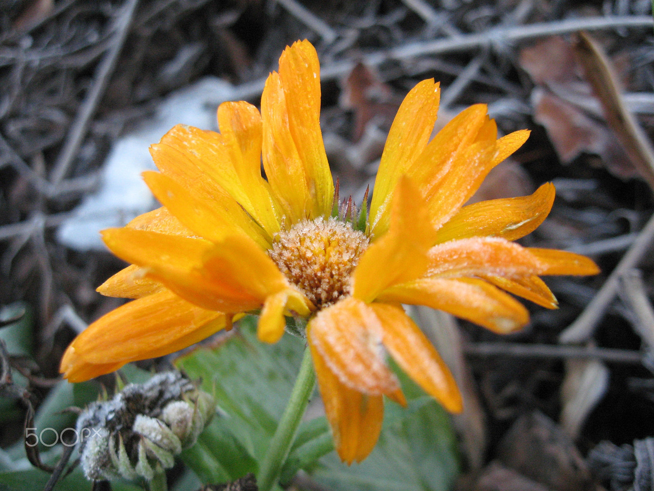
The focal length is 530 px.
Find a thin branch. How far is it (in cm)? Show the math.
Location: (551, 352)
Edge pixels: (464, 347), (643, 356)
Size in the image = √((643 − 464)² + (356 − 347)²) = 179 px
True size ≈ 3.0 cm
Depth = focal length × true size / size in the image = 530 × 3.0 / 179 = 8.9 cm
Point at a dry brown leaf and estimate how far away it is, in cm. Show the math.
Location: (564, 112)
Edge pixels: (534, 45), (622, 177)
Size in the image = √((622 − 534)² + (177 − 45)²) = 159 px
True size ≈ 3.0 cm
Depth = focal length × true size / size in the image = 530 × 3.0 / 159 = 10.0 cm
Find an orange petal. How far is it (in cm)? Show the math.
Location: (307, 120)
Edge pixels: (295, 42), (322, 215)
Size in the image = √((322 − 295)² + (215 − 42)²) = 175 px
True size ≈ 2.0 cm
Depth = focal length × true size / size in the image = 530 × 2.0 / 175 = 6.1 cm
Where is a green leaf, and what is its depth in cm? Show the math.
Location: (240, 400)
Edge pixels: (216, 483), (255, 319)
Size in the image = √((255 − 216)² + (483 − 319)²) = 169 px
True size ≈ 2.4 cm
Depth = focal length × true size / size in the image = 530 × 2.4 / 169 = 7.5 cm
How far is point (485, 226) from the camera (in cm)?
5.7
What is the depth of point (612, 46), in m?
0.10
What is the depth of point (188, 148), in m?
0.06
